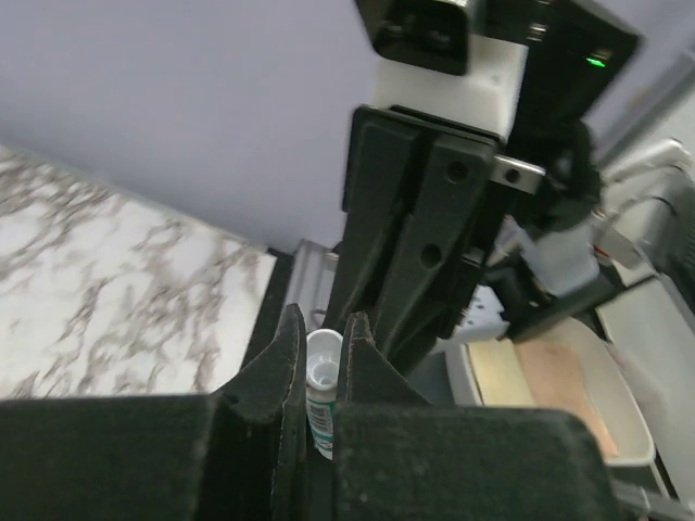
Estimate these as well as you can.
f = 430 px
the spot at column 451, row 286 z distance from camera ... 19 centimeters
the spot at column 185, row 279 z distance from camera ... 61 centimeters
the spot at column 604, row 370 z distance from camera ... 80 centimeters
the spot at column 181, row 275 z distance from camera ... 61 centimeters
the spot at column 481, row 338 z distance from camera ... 50 centimeters
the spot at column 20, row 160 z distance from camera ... 61 centimeters
